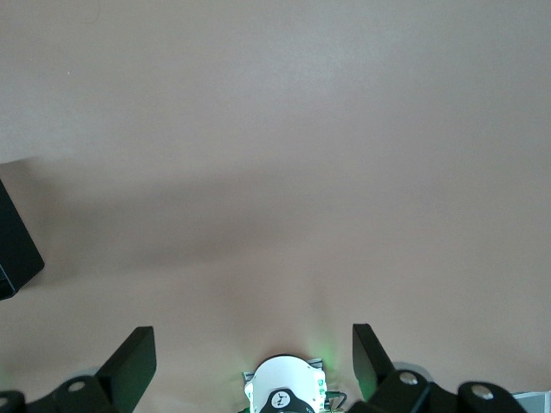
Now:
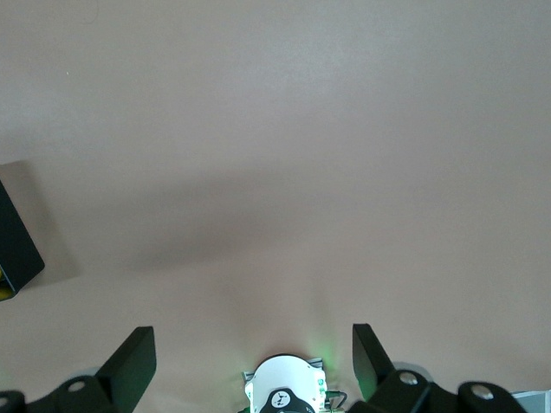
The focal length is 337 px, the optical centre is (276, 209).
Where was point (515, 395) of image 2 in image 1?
[515, 395]
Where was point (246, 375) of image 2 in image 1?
[246, 375]
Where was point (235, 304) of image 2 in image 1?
[235, 304]
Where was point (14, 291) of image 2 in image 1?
[13, 290]
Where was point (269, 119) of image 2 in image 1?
[269, 119]
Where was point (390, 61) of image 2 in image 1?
[390, 61]
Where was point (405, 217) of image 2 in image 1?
[405, 218]
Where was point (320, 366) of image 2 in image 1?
[320, 367]
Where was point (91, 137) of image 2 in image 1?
[92, 136]
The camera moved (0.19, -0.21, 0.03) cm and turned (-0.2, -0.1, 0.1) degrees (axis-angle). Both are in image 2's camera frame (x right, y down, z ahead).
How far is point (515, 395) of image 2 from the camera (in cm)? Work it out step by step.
Match in image 1: (515, 395)
Lens distortion: small
Without the rotation = (515, 395) rotated by (0.2, 0.1, -0.1) degrees = (516, 393)
Parallax in y = 393 - 395 = -2 px, too small to triangulate
Depth by eye ≈ 78.3 cm
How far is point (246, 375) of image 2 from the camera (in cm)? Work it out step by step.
Match in image 1: (246, 375)
Lens distortion: small
Without the rotation = (246, 375) rotated by (0.2, 0.1, -0.1) degrees = (247, 374)
Parallax in x = 247 - 246 = 1 px, too small to triangulate
Depth by eye ≈ 76.3 cm
